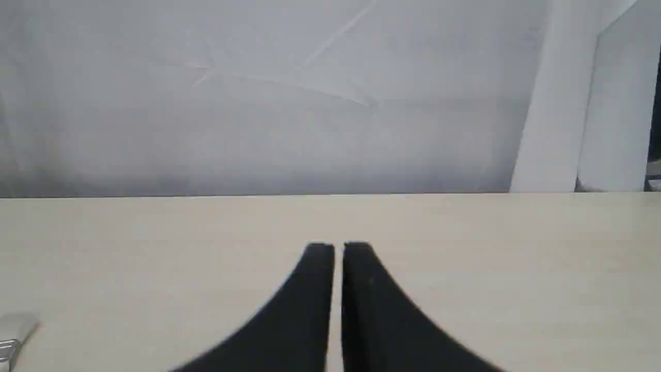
hand-frame displacement to the brush at pixel x=12, y=336: 11.3 inches left; 8.5 inches down; 8.8 inches forward
